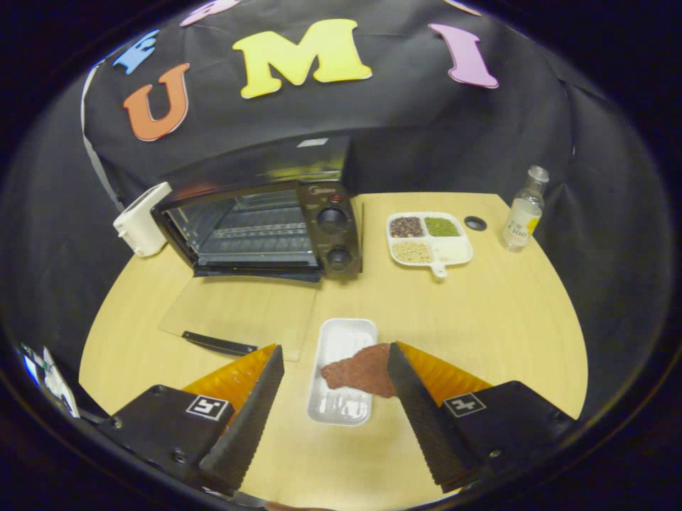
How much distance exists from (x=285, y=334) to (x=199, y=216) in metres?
0.320

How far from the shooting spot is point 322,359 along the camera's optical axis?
258 mm

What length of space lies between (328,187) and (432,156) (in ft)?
1.609

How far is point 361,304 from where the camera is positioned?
1.146 feet

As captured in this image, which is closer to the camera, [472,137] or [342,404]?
[342,404]

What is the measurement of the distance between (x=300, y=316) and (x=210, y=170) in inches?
14.62

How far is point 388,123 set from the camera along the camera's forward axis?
509mm

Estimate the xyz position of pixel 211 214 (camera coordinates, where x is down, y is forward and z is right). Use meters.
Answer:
(-0.105, 0.439, -0.285)

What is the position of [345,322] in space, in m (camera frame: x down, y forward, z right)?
(0.099, 0.284, 0.006)

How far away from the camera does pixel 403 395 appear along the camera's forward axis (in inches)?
4.17

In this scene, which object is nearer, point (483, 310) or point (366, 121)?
point (483, 310)

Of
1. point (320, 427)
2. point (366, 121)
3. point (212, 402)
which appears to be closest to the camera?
point (212, 402)

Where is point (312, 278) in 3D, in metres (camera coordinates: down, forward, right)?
(0.043, 0.366, -0.045)

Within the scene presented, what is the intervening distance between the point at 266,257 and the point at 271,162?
19.0cm

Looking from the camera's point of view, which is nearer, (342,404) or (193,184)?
(342,404)

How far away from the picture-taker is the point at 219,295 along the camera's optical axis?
385mm

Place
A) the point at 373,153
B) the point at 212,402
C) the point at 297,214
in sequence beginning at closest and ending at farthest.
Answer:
1. the point at 212,402
2. the point at 297,214
3. the point at 373,153

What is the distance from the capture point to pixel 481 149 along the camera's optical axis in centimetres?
52.3

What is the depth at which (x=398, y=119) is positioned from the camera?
1.627 ft

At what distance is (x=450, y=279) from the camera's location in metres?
0.366

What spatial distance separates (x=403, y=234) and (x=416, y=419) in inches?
15.45

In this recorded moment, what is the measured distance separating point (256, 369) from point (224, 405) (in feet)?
0.149

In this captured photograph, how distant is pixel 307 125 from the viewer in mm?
522
